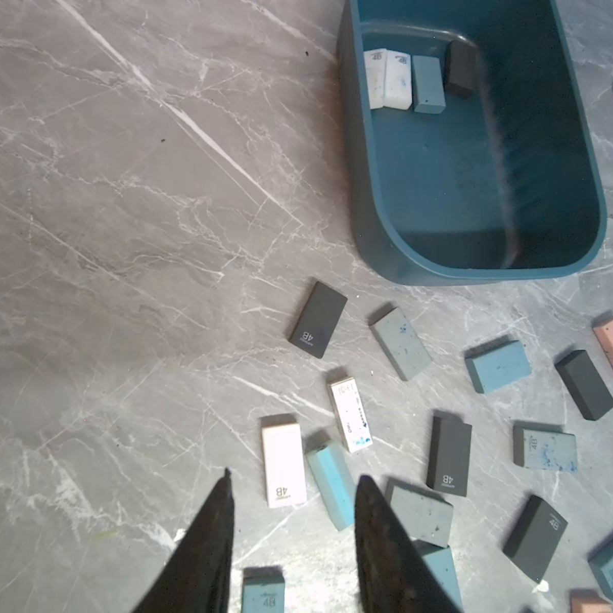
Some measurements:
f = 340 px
For someone looking through this camera's viewfinder, is the dark grey eraser at (449, 430) on their right or left?
Options: right | left
Answer: right
If I stand where the camera is, which way do I move my hand to go from the dark grey eraser at (449, 430) to the white eraser at (282, 437), left or right?
Options: left | right
Answer: left
If the white eraser at (282, 437) had been mistakenly moved to exactly where the light blue eraser at (500, 367) is, which way would it need to go back in the image, right or left?
Options: right | left
Answer: left
